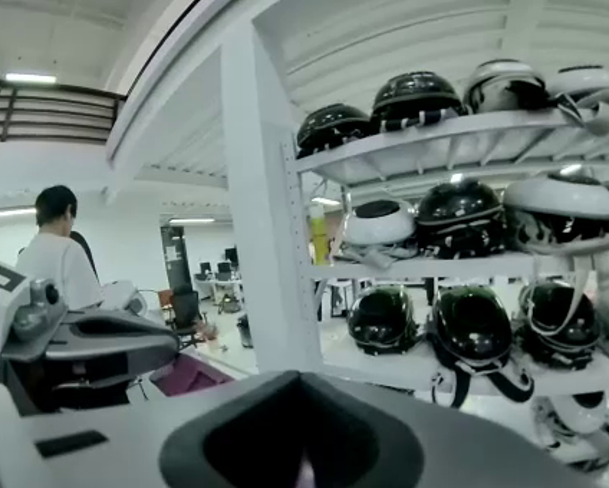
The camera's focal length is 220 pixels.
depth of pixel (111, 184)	222 centimetres
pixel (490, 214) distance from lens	52 centimetres
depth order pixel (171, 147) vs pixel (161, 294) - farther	pixel (161, 294)
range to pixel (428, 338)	81 centimetres
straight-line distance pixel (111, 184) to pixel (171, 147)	100 centimetres
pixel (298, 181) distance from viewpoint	83 centimetres
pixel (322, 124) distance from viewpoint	72 centimetres
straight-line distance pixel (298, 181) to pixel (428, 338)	86 centimetres
